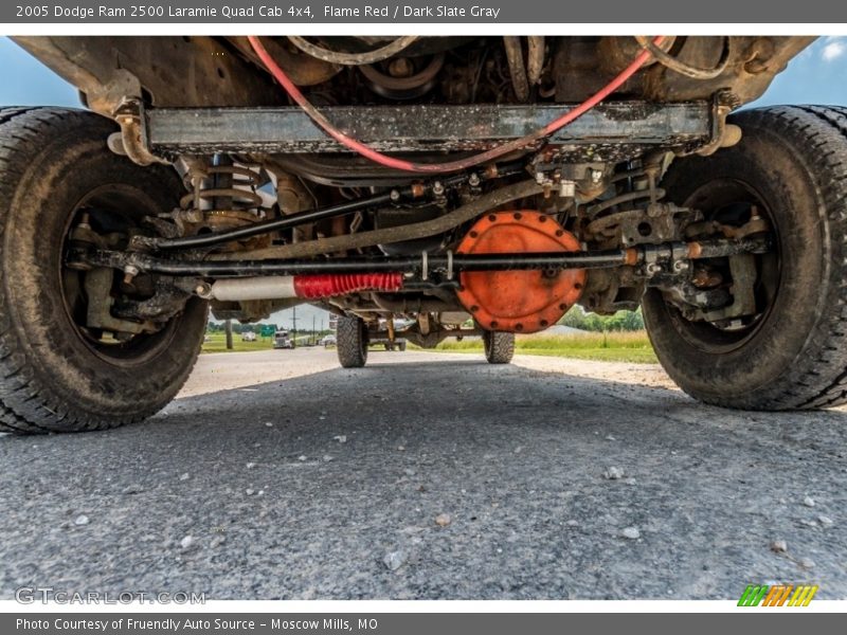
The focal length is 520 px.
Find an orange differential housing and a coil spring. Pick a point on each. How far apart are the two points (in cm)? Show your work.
Orange differential housing: at (519, 286), depth ≈ 110.6 cm
Coil spring: at (223, 193), depth ≈ 106.2 cm
Difference across the image ≈ 64.6 cm
Depth difference = 110.6 − 106.2 = 4.4 cm
Total distance = √(difference across the image² + depth difference²) = √(64.6² + 4.4²) = 64.7 cm
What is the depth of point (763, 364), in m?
1.06
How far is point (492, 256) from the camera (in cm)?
101.8
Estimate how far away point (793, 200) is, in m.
0.99
